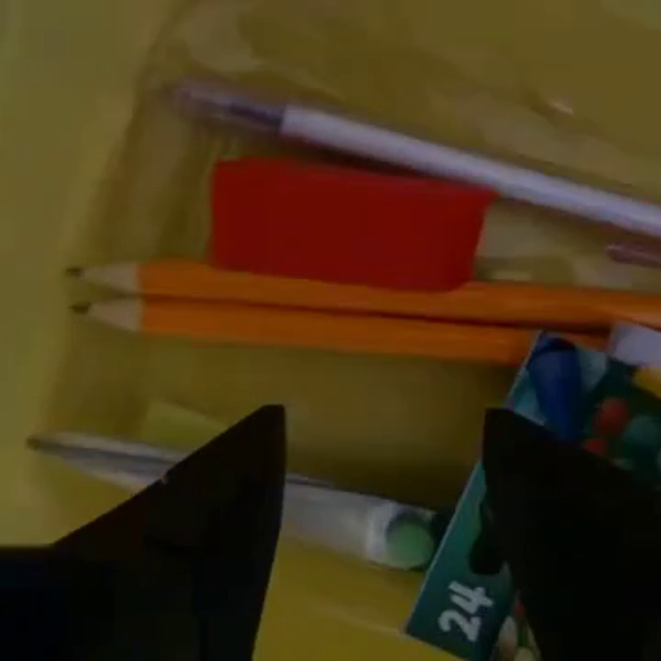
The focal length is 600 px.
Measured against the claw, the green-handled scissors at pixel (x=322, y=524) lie left.
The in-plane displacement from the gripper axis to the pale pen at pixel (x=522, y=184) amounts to 2.3 centimetres to the right and 4.4 centimetres up.
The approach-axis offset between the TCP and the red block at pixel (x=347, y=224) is 1.0 centimetres.
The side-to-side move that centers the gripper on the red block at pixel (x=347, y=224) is 0.9 centimetres to the left.
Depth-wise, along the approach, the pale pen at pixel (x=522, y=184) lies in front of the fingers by 1.4 centimetres.
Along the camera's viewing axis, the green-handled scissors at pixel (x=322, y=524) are 11.9 centimetres out.
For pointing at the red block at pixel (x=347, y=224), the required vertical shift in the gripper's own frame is up.
